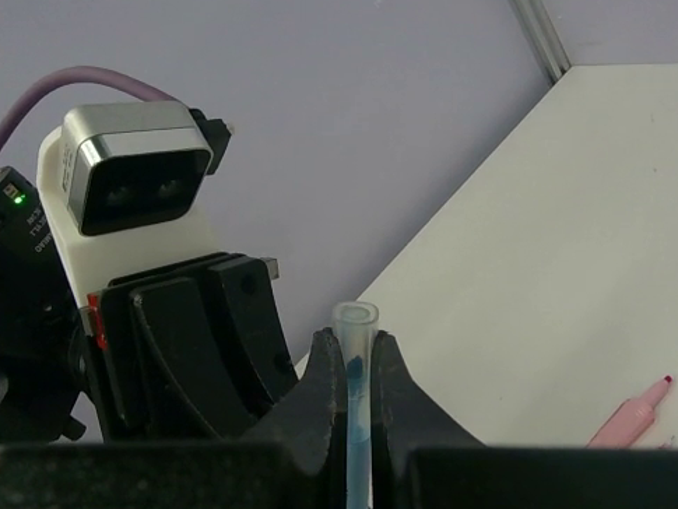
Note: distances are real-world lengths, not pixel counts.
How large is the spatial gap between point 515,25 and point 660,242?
0.45 m

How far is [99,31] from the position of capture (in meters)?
0.60

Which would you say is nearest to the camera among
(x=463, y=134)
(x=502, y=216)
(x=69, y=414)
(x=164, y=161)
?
(x=164, y=161)

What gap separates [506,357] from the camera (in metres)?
0.56

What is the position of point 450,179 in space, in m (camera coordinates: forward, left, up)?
(0.850, -0.175, 0.116)

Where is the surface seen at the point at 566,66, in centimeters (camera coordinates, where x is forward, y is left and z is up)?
(85.9, -36.2, 29.9)

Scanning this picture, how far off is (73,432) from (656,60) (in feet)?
2.65

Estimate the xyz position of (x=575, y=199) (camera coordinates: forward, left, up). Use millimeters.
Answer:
(652, -287, 67)

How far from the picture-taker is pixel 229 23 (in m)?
0.66

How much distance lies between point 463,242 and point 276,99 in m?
0.30

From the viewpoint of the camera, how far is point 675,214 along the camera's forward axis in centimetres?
54.6

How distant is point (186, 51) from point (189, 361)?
54.8cm

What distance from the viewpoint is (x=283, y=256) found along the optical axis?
0.77m

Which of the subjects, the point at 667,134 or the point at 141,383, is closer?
the point at 141,383

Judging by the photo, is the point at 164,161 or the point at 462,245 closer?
the point at 164,161

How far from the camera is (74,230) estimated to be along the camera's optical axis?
189 mm

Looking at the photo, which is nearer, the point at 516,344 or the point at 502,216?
the point at 516,344

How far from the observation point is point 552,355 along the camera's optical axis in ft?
1.72

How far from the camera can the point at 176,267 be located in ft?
0.67

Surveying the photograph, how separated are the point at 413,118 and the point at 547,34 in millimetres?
257

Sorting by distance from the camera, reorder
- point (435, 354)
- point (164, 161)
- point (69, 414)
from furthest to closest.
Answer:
point (435, 354), point (69, 414), point (164, 161)

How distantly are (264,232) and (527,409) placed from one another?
0.41 m

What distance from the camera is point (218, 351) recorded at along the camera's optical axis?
0.622 feet
